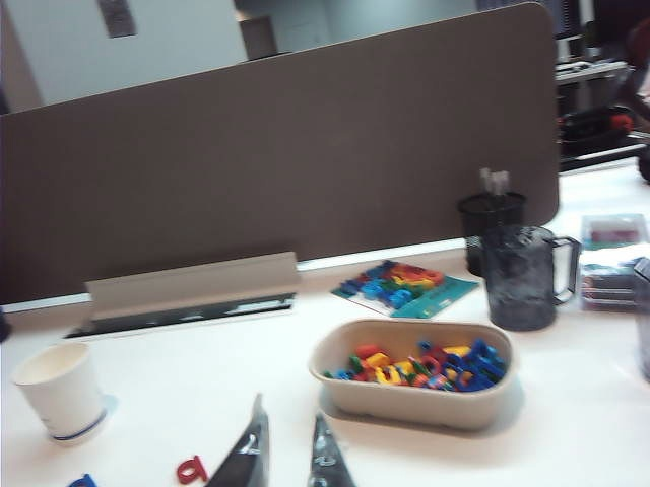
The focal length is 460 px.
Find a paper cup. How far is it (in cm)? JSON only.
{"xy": [55, 379], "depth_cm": 43.8}
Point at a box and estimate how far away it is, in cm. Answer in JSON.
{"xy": [413, 405], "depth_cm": 38.8}
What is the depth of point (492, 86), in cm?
65.3
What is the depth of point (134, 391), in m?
0.55
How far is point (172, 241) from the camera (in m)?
0.79
